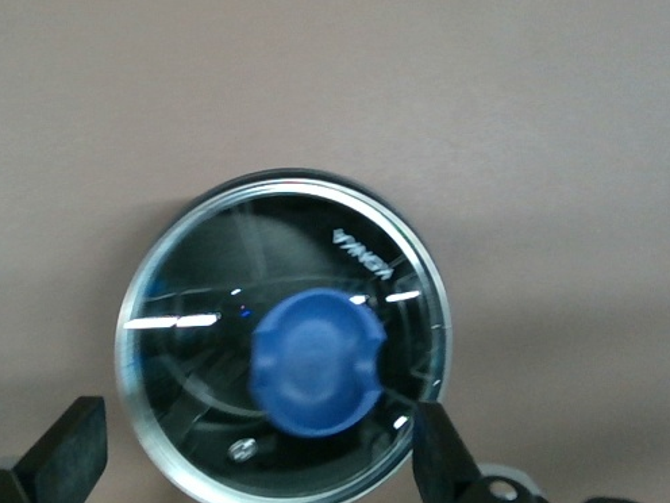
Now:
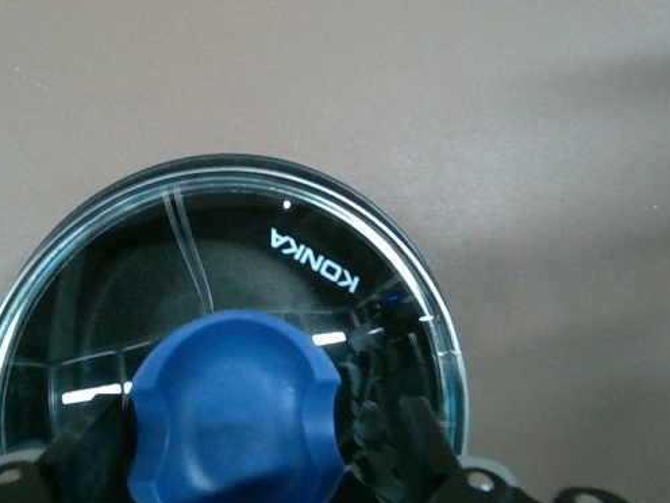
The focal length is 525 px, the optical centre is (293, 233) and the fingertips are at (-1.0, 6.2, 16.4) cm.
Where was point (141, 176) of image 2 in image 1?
[238, 182]
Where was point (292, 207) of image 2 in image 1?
[350, 215]
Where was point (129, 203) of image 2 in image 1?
[234, 198]
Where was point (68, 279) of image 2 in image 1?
[183, 244]
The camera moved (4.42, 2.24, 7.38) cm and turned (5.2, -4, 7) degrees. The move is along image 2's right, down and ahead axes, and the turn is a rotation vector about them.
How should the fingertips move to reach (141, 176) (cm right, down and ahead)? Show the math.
In image 1: (238, 182)
Lens distortion: small
Without the rotation = (238, 182) rotated by (-5.2, 4, -7) degrees = (272, 235)
Parallax in x = 272 - 141 = 131 px
Pixels from centre = 272 - 293 = -21 px
Depth = (focal length · move right - pixels from centre · move ahead) / parallax = (525 · 4.42 - (-21) · 7.38) / 131 = (2320.5 - (-154.98)) / 131 = 2475.48 / 131 = 18.9 cm
Right of the camera = (x - centre x) · depth / focal length = (141 - 293) · 18.9 / 525 = -5.5 cm
Down from the camera = (y - centre y) · depth / focal length = (176 - 233) · 18.9 / 525 = -2.1 cm
From the fingertips = (right, down, depth) - fingertips = (-5.5, -2.1, 18.9) - (-1.0, 6.2, 16.4) = (-4.5, -8.3, 2.5) cm
If I closed now, would that point be between the fingertips? no
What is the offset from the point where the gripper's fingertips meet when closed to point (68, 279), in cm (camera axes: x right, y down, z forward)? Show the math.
In image 1: (183, 244)
Lens distortion: small
Without the rotation = (183, 244) rotated by (-5.2, 4, -7) degrees = (225, 302)
Parallax in x = 225 - 68 = 157 px
Pixels from centre = 225 - 293 = -68 px
Depth = (focal length · move right - pixels from centre · move ahead) / parallax = (525 · 4.42 - (-68) · 7.38) / 157 = (2320.5 - (-501.84)) / 157 = 2822.34 / 157 = 18.0 cm
Right of the camera = (x - centre x) · depth / focal length = (68 - 293) · 18.0 / 525 = -7.7 cm
Down from the camera = (y - centre y) · depth / focal length = (279 - 233) · 18.0 / 525 = 1.6 cm
From the fingertips = (right, down, depth) - fingertips = (-7.7, 1.6, 18.0) - (-1.0, 6.2, 16.4) = (-6.7, -4.6, 1.6) cm
If I closed now, would that point be between the fingertips? no
